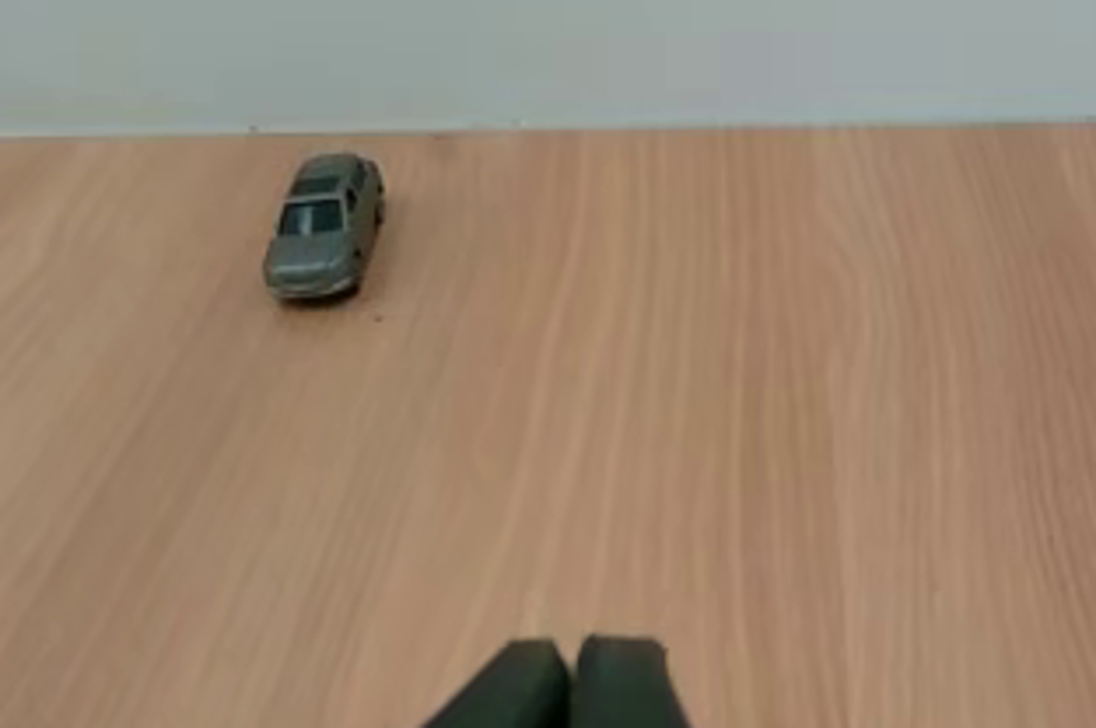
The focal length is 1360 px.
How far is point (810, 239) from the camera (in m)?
0.424
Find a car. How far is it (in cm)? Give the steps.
Location: (337, 204)
Edges: (280, 213), (373, 246)
Size in pixels = sqrt((373 - 280)^2 + (246 - 213)^2) = 99 px
True size: about 2.8 cm
Depth = focal length * true size / size in pixels = 1360 * 2.8 / 99 = 38.5 cm
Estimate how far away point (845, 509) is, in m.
0.322
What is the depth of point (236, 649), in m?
0.290
